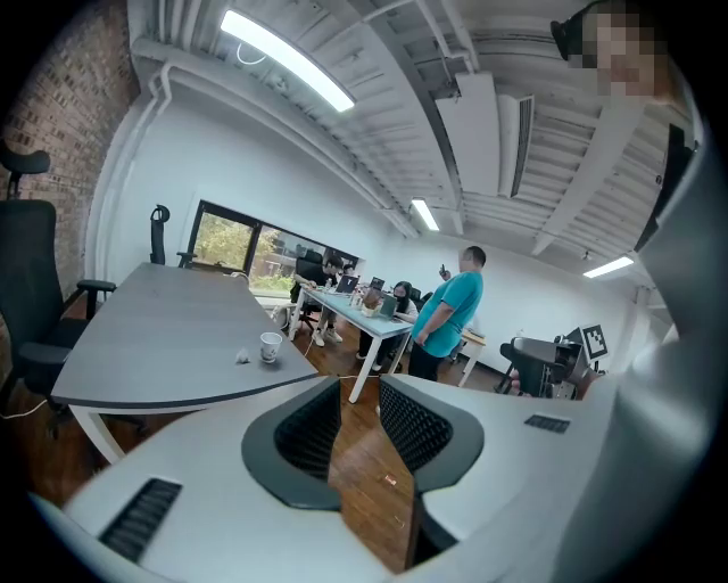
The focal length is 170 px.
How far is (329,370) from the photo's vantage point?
175.3cm

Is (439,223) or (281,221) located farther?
(439,223)

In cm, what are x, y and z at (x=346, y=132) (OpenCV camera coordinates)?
(-21.5, -231.5, 204.1)

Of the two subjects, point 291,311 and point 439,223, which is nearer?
point 291,311

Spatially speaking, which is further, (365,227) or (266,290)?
(365,227)

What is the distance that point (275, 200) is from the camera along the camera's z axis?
2261 millimetres

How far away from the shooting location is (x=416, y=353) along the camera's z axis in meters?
1.334

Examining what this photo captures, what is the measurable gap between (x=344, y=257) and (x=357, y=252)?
360 mm

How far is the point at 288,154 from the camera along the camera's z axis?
2.068 m

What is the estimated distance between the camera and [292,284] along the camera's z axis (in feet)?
10.562

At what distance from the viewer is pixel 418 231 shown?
4409 mm

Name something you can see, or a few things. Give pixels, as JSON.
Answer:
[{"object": "table", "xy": [160, 343]}]

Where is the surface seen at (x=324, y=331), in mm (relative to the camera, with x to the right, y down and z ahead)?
(-508, 627, 2343)

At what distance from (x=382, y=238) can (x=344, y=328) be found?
280.1cm

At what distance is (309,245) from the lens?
3187mm

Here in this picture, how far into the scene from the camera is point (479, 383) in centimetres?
242.8

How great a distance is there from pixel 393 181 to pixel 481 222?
7.536 feet

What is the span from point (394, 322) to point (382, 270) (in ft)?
10.835
